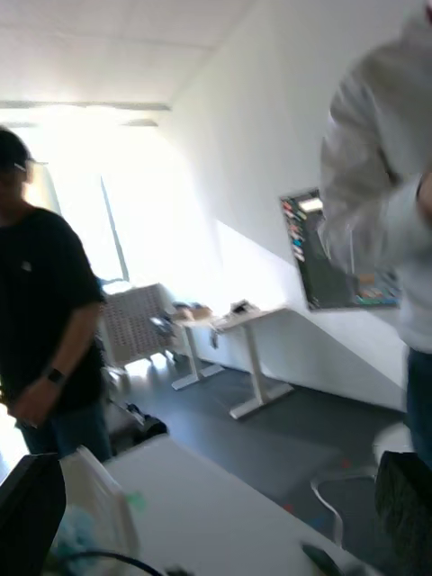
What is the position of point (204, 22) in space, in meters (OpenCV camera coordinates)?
(-0.047, -1.824, 2.385)

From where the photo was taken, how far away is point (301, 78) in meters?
2.15

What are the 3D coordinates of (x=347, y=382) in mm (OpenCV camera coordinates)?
(952, 649, 2463)

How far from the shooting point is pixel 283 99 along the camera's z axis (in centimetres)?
230.8

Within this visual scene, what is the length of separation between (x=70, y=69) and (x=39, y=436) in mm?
2751

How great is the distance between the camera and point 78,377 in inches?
43.35

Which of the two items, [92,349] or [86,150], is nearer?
[92,349]

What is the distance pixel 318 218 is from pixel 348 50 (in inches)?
38.09

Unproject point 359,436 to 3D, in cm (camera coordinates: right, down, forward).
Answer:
(86.6, 86.5, 205.4)

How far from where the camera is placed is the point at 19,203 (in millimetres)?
1000

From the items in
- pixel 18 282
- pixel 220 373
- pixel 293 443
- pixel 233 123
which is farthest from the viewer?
pixel 220 373

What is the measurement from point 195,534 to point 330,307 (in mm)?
1425

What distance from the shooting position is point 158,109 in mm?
3428

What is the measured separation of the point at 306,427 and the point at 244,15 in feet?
9.14

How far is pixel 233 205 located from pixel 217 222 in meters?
0.30

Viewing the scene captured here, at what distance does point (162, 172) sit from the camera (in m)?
3.83

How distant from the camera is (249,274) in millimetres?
3025

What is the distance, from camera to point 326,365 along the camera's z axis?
2589 millimetres

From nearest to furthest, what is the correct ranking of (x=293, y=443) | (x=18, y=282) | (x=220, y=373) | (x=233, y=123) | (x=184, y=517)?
(x=184, y=517)
(x=18, y=282)
(x=293, y=443)
(x=233, y=123)
(x=220, y=373)

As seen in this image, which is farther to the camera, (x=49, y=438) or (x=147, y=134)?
(x=147, y=134)

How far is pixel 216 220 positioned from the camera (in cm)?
323.6

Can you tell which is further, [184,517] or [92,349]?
[92,349]

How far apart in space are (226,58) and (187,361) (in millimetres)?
3292
